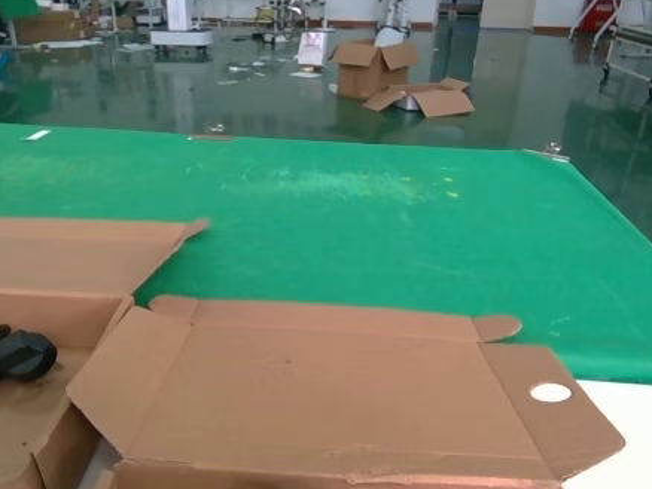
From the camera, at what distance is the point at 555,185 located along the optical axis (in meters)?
0.795

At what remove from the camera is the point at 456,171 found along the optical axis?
2.737 feet

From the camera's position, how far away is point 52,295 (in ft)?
1.470

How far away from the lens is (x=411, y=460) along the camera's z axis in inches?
12.27

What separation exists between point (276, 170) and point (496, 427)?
55.4cm

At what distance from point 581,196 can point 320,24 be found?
6018 millimetres

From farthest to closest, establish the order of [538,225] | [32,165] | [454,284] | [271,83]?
1. [271,83]
2. [32,165]
3. [538,225]
4. [454,284]

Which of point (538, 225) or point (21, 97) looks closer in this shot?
point (538, 225)

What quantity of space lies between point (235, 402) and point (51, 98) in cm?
423.1

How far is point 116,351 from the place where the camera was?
1.209 ft

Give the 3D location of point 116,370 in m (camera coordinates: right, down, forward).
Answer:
(-0.130, 0.079, 0.353)

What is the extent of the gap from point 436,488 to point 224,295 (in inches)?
11.01

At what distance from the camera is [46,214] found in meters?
0.673

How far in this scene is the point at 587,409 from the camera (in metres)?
0.359

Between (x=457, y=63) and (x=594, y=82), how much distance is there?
106.9 centimetres

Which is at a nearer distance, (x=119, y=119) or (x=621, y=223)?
(x=621, y=223)

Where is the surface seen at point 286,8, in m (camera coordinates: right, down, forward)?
(-0.419, -2.470, 6.225)

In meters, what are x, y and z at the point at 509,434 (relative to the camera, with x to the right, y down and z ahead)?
(0.107, 0.111, 0.337)

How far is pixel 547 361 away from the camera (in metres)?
0.411

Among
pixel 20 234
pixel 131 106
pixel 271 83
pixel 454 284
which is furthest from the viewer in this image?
pixel 271 83

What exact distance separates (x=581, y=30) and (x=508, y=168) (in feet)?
19.962

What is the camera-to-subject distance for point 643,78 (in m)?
4.243

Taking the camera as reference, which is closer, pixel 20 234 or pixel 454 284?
pixel 454 284
